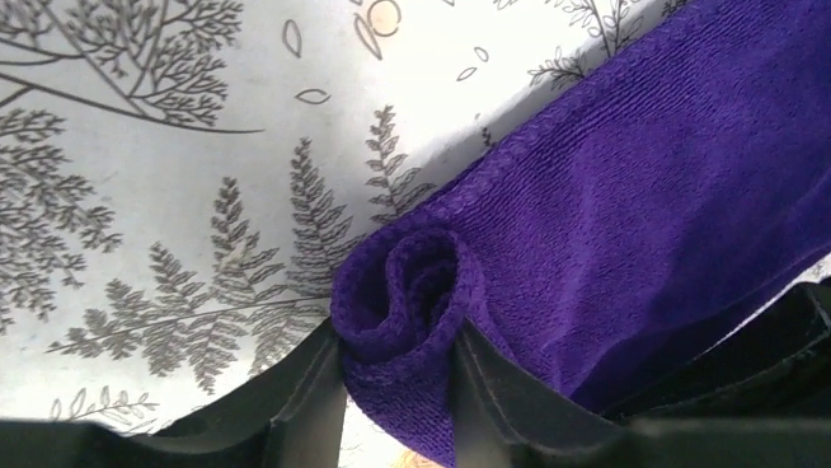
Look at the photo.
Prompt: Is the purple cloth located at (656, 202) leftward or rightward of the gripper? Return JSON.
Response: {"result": "right"}

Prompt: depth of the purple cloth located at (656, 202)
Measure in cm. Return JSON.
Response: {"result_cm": 16.6}

